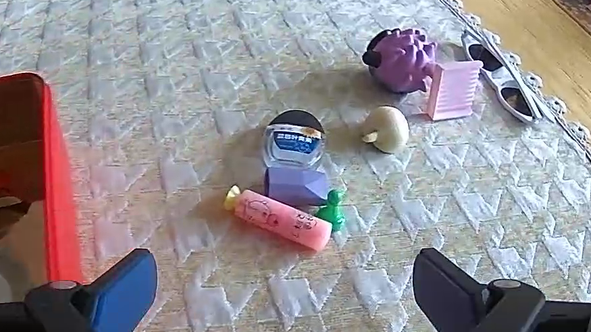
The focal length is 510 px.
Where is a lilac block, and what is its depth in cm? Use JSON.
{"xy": [296, 184], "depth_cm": 28.6}
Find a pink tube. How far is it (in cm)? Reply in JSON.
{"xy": [281, 220], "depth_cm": 26.8}
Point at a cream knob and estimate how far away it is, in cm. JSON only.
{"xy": [388, 129], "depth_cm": 32.4}
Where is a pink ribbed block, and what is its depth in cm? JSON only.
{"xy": [454, 90], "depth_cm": 35.5}
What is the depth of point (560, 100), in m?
0.403
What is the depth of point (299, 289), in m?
0.252
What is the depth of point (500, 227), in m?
0.294
